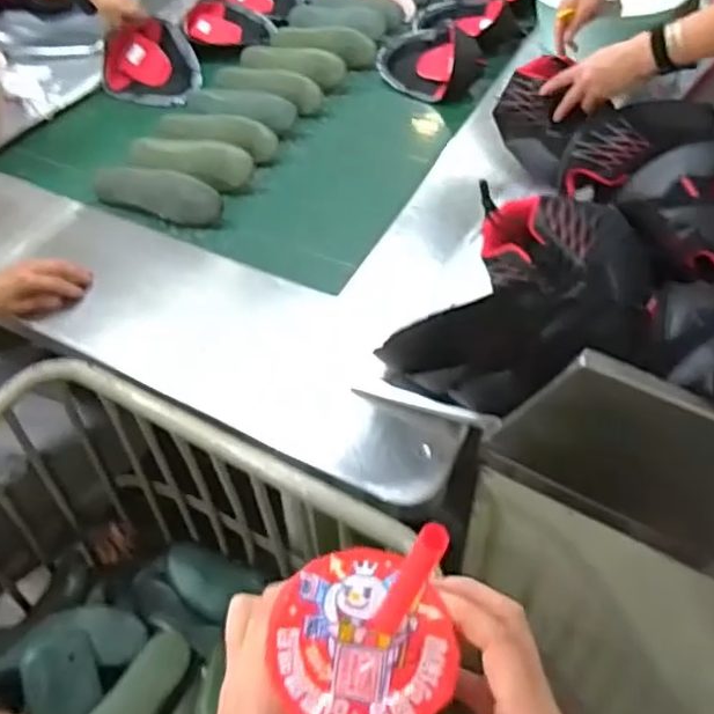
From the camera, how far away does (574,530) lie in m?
0.896

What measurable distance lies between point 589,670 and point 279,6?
1.491 metres

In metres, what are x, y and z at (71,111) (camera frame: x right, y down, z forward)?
(-0.605, -0.521, 1.392)

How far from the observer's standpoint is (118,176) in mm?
1060

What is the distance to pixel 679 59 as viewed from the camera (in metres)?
0.971

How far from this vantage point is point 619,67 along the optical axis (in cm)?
102.1

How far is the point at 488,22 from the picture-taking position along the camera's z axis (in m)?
1.480

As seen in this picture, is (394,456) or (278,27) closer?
(394,456)

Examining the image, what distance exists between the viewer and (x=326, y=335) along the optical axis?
39.59 inches

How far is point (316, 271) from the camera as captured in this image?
3.804ft

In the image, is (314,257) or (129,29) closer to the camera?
(314,257)

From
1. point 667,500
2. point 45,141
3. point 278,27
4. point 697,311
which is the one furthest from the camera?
point 278,27

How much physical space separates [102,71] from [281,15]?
1.480 ft

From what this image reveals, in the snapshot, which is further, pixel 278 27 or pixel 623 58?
pixel 278 27

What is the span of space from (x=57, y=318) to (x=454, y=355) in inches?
22.31

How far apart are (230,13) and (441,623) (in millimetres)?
1594

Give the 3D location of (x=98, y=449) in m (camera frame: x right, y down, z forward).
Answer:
(-0.385, 0.127, 1.062)

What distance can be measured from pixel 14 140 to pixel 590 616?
128.1cm

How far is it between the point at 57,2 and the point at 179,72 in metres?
0.534

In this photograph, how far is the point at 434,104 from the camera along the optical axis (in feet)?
4.558

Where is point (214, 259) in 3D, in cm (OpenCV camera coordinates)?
(-22.8, -16.1, 109.5)

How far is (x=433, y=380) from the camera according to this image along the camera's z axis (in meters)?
0.826

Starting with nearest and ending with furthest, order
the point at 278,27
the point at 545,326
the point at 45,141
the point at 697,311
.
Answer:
the point at 697,311 < the point at 545,326 < the point at 45,141 < the point at 278,27
